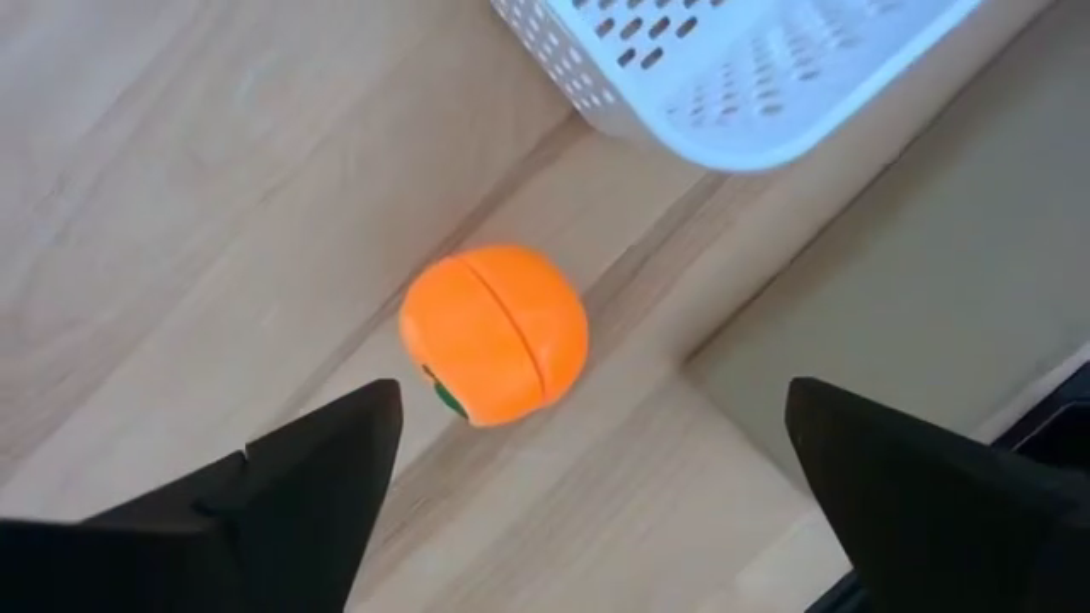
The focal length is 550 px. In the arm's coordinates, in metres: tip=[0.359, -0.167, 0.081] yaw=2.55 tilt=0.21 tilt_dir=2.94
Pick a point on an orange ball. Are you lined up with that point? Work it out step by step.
Orange ball: at (494, 317)
Going straight down, the gripper lands at: (556, 342)
Offset right in the picture ≈ -0.016 m
Offset up in the picture ≈ 0.008 m
Picture right, in the arm's axes = (cos(yaw), sin(yaw)) = (cos(2.55), sin(2.55)) = (-0.830, 0.558)
Picture up, in the arm's axes = (-sin(yaw), cos(yaw)) = (-0.558, -0.830)
Move = offset right × picture right + offset up × picture up = -0.016 × (-0.830, 0.558) + 0.008 × (-0.558, -0.830) = (0.009, -0.016) m
Target = tip + move = (0.359, -0.167) + (0.009, -0.016) = (0.368, -0.183) m
Length of the move = √(0.009² + (-0.016)²) = 0.018 m
Lined up (within 0.02 m)? 0.018 < 0.02, so yes
